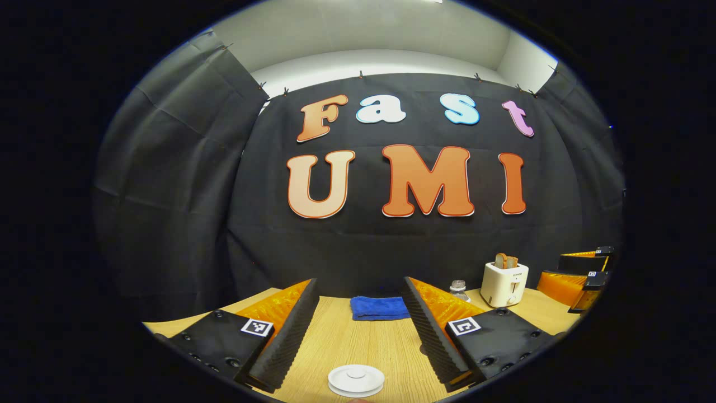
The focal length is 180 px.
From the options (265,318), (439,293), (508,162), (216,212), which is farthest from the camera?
(216,212)

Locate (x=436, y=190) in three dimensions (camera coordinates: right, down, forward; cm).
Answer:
(29.0, -5.9, 62.3)

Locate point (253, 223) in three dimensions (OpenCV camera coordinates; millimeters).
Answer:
(-503, 101, 749)

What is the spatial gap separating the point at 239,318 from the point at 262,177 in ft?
2.905

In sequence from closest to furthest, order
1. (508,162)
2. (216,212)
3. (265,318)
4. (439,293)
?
(265,318)
(439,293)
(508,162)
(216,212)

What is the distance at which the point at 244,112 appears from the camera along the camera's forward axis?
30.40 inches

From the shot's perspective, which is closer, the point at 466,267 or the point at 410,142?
the point at 466,267

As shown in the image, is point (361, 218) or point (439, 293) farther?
point (361, 218)

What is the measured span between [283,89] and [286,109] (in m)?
0.273

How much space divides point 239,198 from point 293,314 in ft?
2.919

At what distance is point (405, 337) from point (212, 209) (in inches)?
36.75

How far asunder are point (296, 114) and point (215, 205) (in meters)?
0.722

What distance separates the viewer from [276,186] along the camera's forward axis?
802mm

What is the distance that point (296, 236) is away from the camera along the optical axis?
2.370ft

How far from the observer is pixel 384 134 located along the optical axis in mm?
730

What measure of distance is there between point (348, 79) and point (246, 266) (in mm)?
1356

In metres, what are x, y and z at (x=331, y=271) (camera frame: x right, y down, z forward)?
(-0.110, 0.309, 0.679)

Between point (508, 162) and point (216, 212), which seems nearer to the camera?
point (508, 162)

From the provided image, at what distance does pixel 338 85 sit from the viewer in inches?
35.18

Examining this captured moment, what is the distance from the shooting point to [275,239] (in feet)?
2.405

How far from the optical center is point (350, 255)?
67.3 centimetres

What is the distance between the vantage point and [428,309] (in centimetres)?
8.7

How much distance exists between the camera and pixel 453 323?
6.2cm
